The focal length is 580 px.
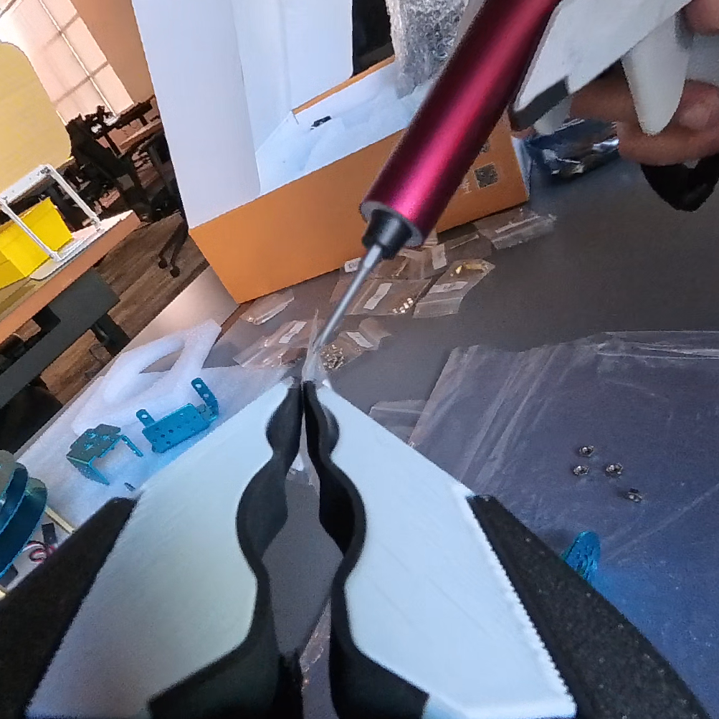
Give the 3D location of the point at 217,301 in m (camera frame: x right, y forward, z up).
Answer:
(-0.157, 0.628, 0.056)

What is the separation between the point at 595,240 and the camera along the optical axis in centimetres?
39.0

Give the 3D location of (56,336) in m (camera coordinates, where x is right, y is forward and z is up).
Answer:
(-0.655, 1.206, 0.038)

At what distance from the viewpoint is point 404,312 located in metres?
0.423

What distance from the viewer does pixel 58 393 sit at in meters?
2.798

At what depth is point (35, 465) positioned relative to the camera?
0.493 m

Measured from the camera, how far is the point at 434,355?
36.5cm

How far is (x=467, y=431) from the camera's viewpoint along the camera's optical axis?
298 mm

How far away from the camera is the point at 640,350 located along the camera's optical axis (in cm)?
29.3

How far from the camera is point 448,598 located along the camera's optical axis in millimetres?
75

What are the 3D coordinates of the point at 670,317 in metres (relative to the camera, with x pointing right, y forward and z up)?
(0.150, 0.304, 0.016)

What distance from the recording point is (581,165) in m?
0.459
